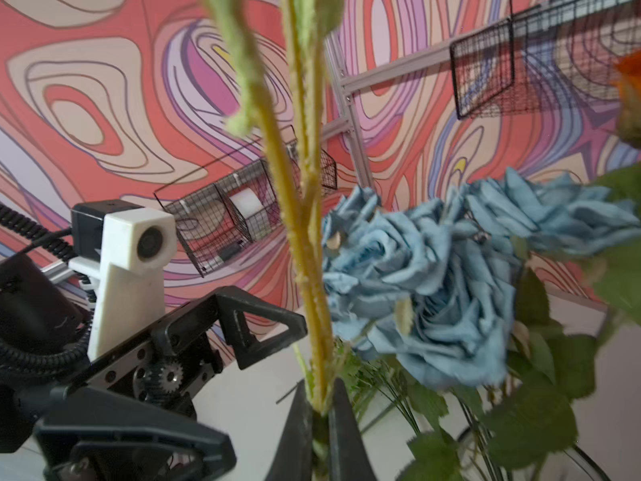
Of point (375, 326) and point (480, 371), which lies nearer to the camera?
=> point (480, 371)
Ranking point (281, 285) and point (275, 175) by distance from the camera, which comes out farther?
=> point (281, 285)
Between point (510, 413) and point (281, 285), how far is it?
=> 69.9 centimetres
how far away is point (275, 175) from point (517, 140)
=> 60.0 centimetres
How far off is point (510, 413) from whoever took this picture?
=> 13.9 centimetres
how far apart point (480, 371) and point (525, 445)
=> 6.6 centimetres
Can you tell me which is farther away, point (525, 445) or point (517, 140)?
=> point (517, 140)
